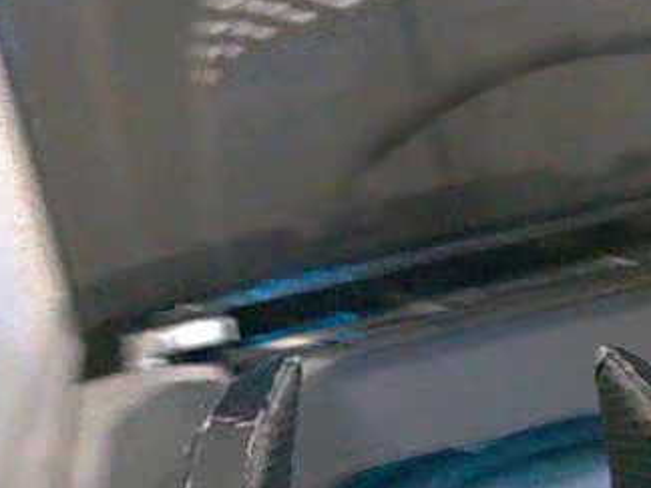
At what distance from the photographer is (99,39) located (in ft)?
1.057

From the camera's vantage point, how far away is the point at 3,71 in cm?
32.4

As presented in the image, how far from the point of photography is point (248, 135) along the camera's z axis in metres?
0.342

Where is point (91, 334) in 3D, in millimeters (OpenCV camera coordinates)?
(-101, 39, 353)

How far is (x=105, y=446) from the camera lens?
287 mm

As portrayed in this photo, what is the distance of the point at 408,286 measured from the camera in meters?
0.368

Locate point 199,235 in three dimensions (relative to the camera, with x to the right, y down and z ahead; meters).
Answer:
(-0.053, -0.003, 0.350)

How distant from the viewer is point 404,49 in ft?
1.143

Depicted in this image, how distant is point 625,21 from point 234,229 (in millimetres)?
198

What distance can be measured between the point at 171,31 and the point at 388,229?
4.91 inches

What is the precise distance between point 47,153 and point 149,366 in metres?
0.095

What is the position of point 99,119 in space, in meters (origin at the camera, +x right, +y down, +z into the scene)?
(-0.090, -0.049, 0.330)

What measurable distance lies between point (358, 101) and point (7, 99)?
0.141 m

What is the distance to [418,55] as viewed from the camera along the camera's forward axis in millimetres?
350

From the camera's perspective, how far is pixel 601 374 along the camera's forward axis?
106mm

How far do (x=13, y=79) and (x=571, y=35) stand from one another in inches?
9.28

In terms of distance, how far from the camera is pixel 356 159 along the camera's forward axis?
1.167 ft

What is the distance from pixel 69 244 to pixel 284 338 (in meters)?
0.098
